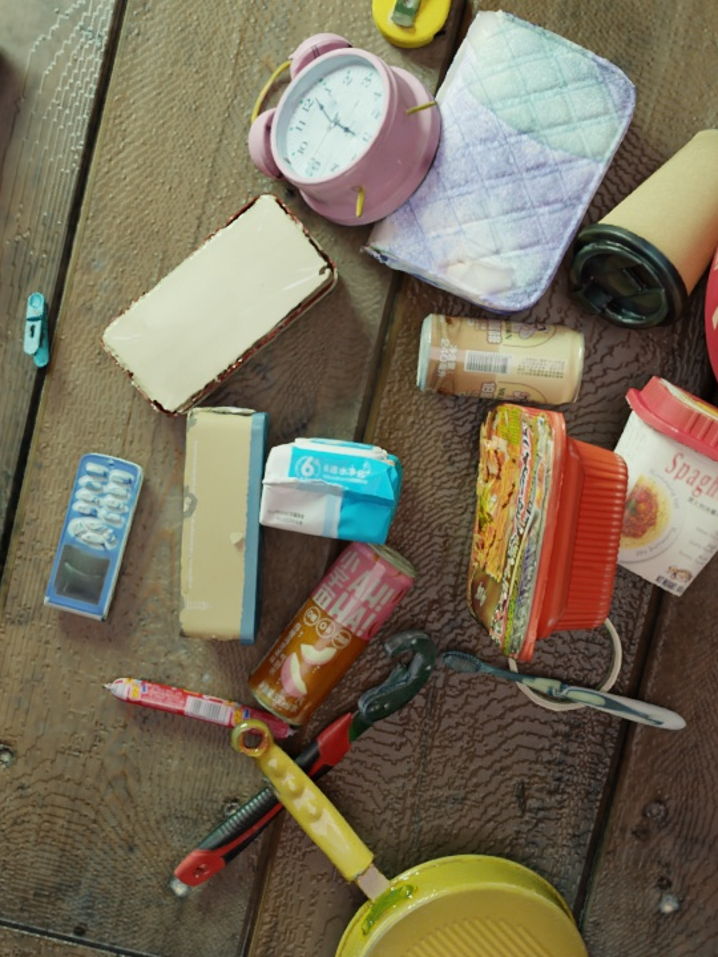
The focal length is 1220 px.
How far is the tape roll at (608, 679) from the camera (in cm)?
93.2
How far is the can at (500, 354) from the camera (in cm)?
89.7
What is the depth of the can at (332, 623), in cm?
91.4
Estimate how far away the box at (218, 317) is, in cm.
89.1
